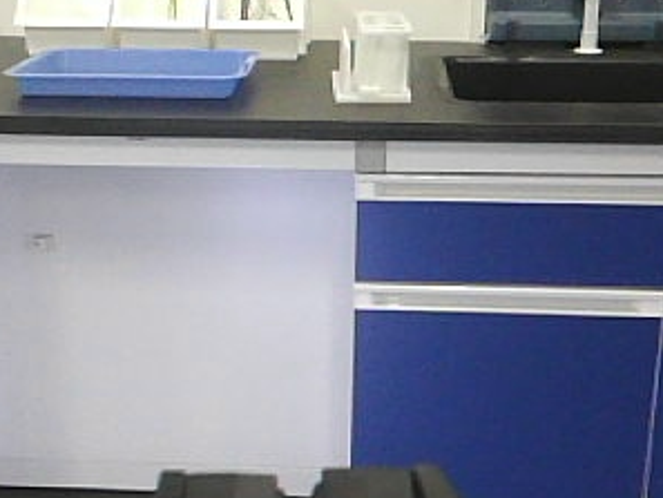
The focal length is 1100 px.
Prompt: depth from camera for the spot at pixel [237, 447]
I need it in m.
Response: 1.907 meters

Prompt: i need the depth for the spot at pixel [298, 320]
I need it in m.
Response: 1.831 meters

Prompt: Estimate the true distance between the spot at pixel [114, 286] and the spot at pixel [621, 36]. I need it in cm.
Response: 96.3 centimeters

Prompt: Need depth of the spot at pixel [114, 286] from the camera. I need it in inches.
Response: 72.0 inches

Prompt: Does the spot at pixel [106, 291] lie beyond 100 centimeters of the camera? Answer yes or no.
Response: Yes

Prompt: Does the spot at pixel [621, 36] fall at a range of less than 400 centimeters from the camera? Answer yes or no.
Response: Yes

